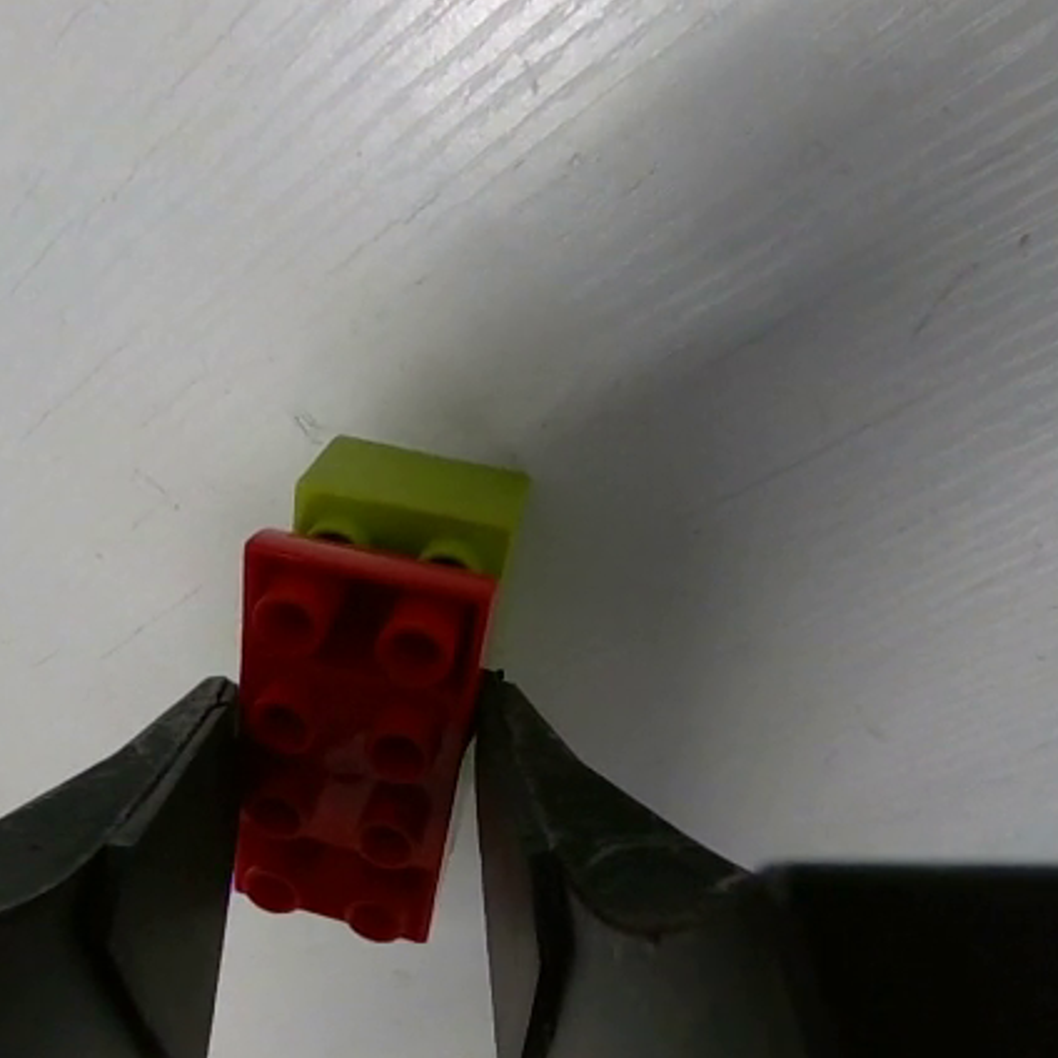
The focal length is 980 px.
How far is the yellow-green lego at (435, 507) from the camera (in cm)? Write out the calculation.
Real size ≈ 3.0 cm
Endpoints: (301, 477), (520, 526)
Size in the image = √((520 - 301)² + (526 - 477)²) = 224 px
Depth = focal length · real size / size in the image = 980 · 3.0 / 224 = 13.1 cm
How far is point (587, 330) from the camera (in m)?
0.137
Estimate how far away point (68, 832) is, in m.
0.086
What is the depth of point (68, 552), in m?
0.181
